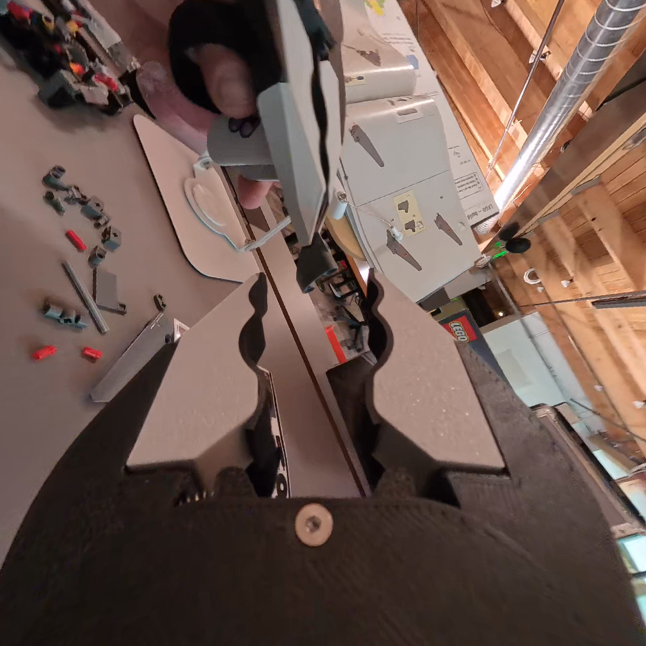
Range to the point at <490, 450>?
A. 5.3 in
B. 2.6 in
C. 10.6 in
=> B
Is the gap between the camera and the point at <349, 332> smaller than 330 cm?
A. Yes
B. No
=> B
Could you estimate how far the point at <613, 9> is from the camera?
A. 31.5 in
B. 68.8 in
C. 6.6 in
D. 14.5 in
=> B
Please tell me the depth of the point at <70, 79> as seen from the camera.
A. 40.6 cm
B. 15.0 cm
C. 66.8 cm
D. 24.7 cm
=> D
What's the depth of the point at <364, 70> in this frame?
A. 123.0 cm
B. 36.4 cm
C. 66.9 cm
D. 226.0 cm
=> B
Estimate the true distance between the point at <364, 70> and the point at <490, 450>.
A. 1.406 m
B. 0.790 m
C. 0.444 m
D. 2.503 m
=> C
